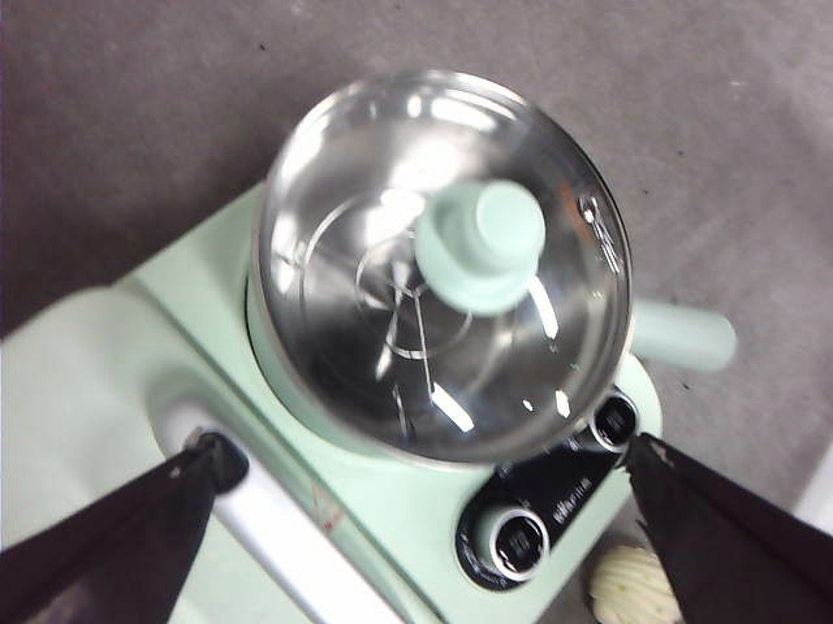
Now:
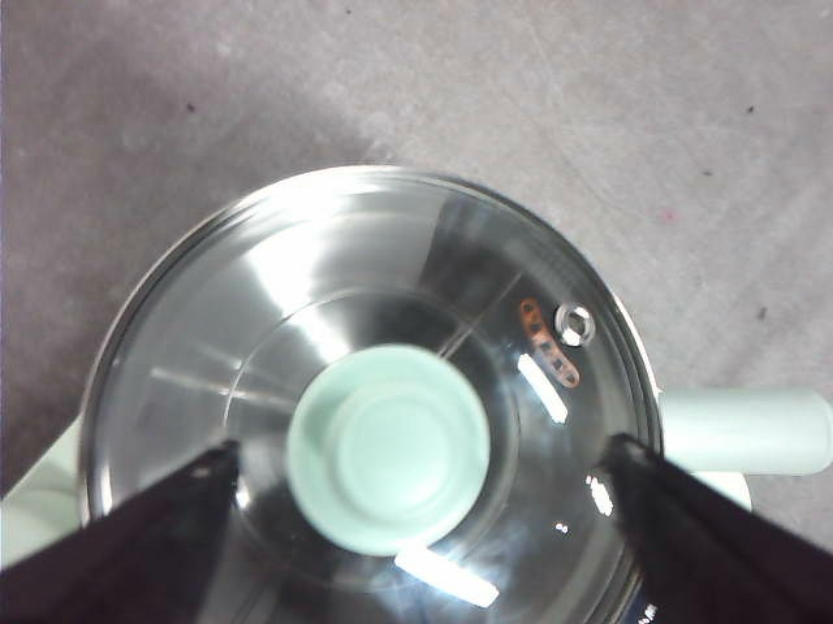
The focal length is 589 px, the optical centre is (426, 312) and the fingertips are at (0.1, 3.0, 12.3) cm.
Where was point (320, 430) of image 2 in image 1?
[445, 216]
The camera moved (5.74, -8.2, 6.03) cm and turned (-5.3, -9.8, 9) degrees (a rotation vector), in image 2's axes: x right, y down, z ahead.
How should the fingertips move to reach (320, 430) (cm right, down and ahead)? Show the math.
In image 1: (445, 216)
Lens distortion: small
With the camera's turn undone = (445, 216) rotated by (5.3, 9.8, -9) degrees = (528, 147)
Parallax in y = 147 - 430 = -283 px
Pixels from centre = 147 - 312 = -165 px
Depth = (focal length * move down - pixels from centre * move ahead) / parallax = (589 * (-8.2) - (-165) * 6.03) / (-283) = (-4829.8 - (-994.95)) / (-283) = -3834.85 / (-283) = 13.6 cm
Right of the camera = (x - centre x) * depth / focal length = (320 - 426) * 13.6 / 589 = -2.4 cm
Down from the camera = (y - centre y) * depth / focal length = (430 - 312) * 13.6 / 589 = 2.7 cm
Offset = (right, down, depth) - fingertips = (-2.4, 2.7, 13.6) - (0.1, 3.0, 12.3) = (-2.5, -0.3, 1.3) cm
Between the fingers? maybe
